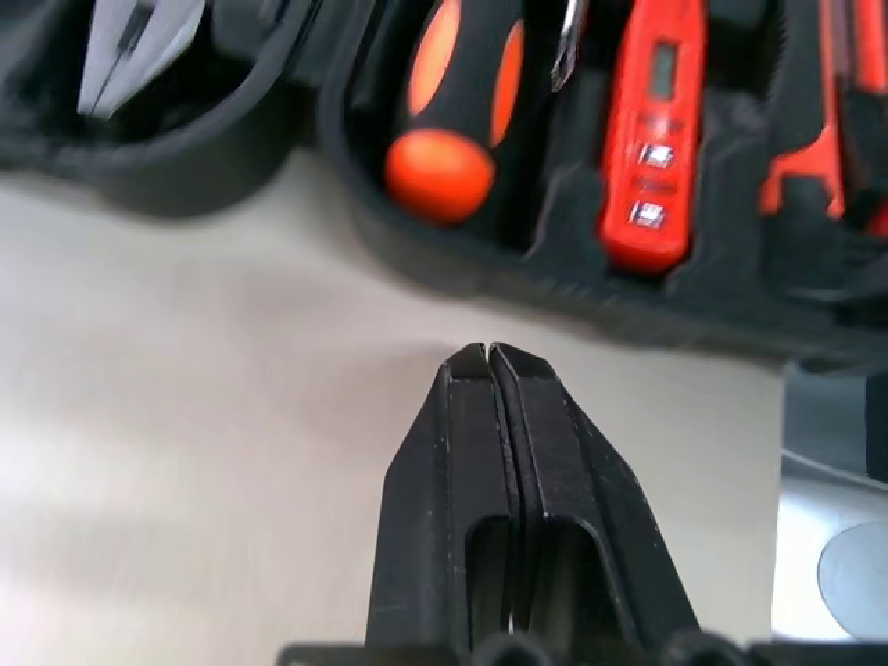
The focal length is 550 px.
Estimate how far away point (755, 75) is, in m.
0.13
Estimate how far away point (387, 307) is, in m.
0.12
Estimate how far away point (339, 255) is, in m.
0.12
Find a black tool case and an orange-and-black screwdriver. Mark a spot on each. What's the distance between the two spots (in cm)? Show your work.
Black tool case: pixel (791, 283), depth ≈ 10.6 cm
Orange-and-black screwdriver: pixel (652, 142), depth ≈ 11.1 cm
Offset in the image plane ≈ 3.9 cm
Depth offset = 11.1 − 10.6 = 0.5 cm
Straight-line distance = √(offset in the image plane² + depth offset²) = √(3.9² + 0.5²) = 3.9 cm
